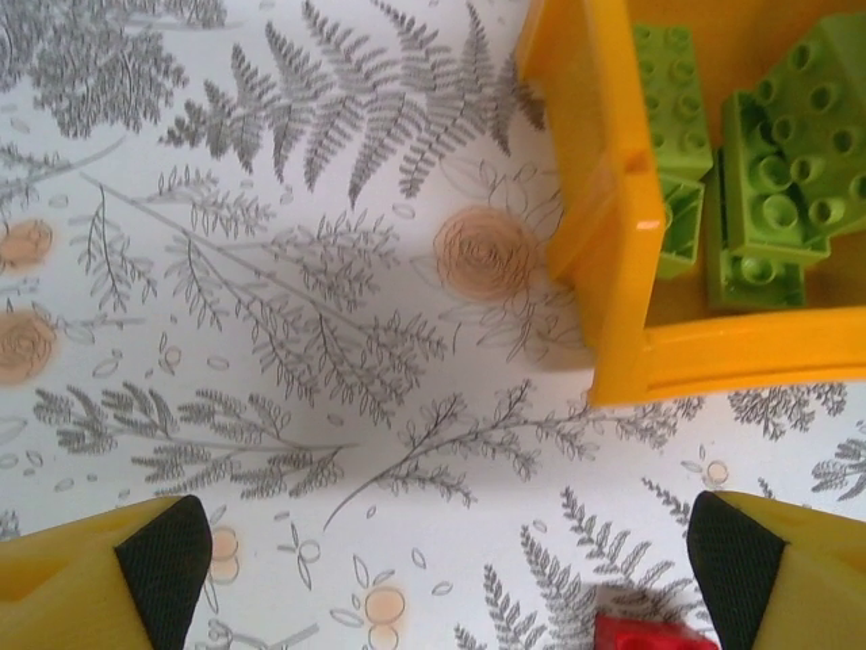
Where should a text box go to avoid covering the red lego located at x=627, y=629, right or left?
=> Left
Zoomed in at the bottom of this image and scrolling up, which of the lime brick located at x=666, y=48 or the red lego located at x=627, y=629 comes into view first?
=> The red lego
Which of right or left would make the claim 'the lime brick located at x=666, y=48 isn't on the gripper's ___' a lie, judging by the camera view?
=> Right
